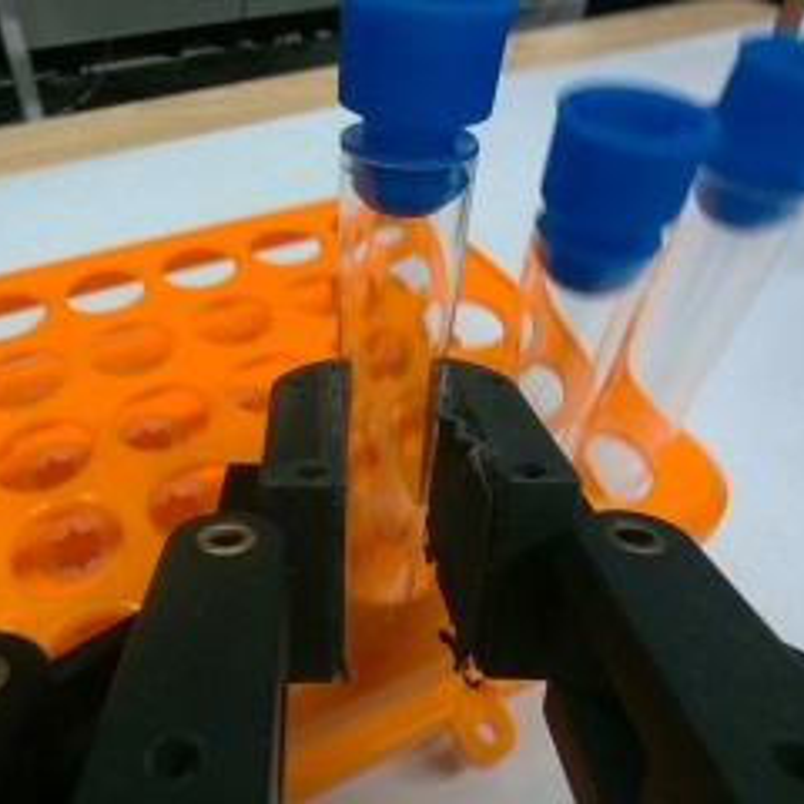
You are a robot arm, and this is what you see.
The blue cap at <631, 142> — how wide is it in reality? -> Approximately 1.4 centimetres.
